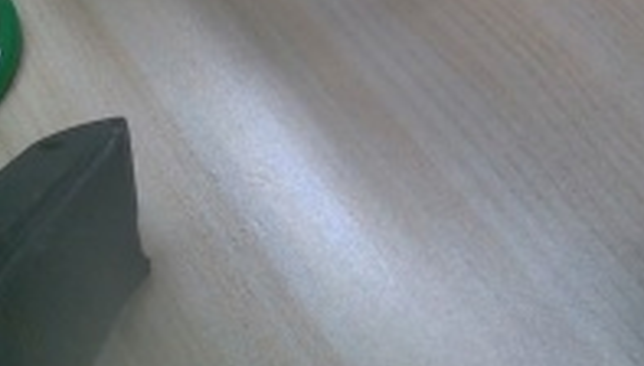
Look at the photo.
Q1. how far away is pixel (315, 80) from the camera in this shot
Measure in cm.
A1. 11.3 cm

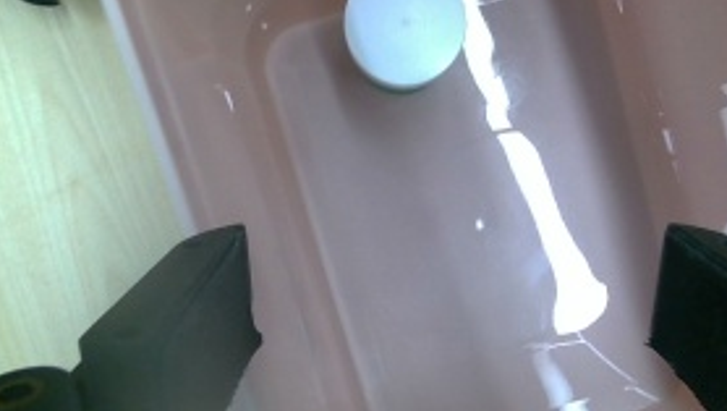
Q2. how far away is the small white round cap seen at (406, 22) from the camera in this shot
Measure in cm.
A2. 18.7 cm

